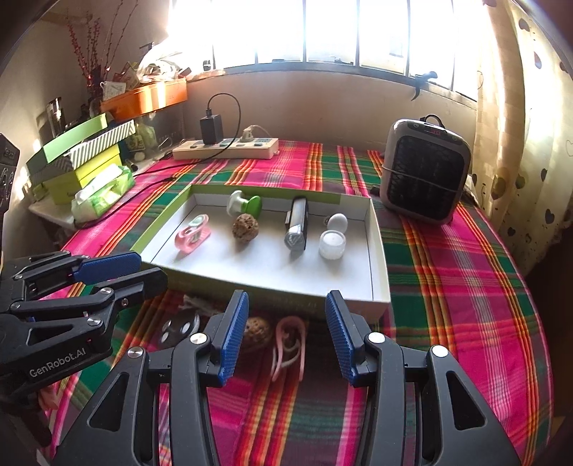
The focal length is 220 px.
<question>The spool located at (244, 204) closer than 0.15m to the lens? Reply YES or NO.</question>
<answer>NO.</answer>
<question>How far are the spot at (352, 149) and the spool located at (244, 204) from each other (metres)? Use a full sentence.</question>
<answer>The 3D distance between the spot at (352, 149) and the spool located at (244, 204) comes to 0.366m.</answer>
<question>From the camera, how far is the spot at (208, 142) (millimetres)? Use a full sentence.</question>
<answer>The spot at (208, 142) appears at a camera distance of 456mm.</answer>
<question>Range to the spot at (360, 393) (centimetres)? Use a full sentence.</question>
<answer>The estimated depth of the spot at (360, 393) from the camera is 12.5cm.</answer>
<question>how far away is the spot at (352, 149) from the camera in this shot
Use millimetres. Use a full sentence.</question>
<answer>The depth of the spot at (352, 149) is 491mm.</answer>
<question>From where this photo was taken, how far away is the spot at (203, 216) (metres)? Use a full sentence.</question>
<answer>From the viewpoint of this photo, the spot at (203, 216) is 0.243m away.</answer>
